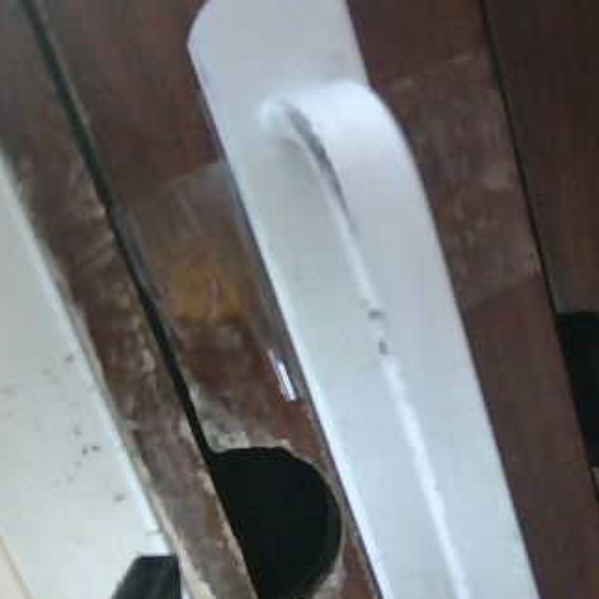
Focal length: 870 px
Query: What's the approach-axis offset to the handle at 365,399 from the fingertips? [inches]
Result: Roughly 0.4 in
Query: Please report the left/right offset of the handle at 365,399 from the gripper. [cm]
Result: Left: 1.4 cm
